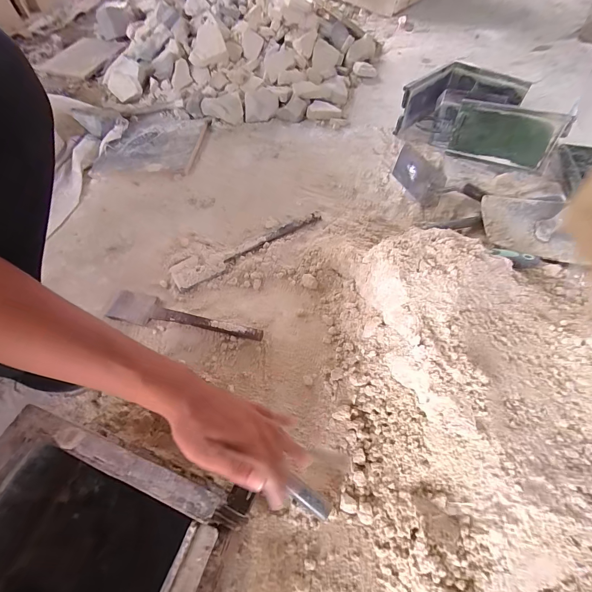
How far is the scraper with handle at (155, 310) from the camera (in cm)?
52.3
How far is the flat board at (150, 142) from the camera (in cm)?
83.4
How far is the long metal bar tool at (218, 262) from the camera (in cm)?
60.8
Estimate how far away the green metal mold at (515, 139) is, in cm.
68.1
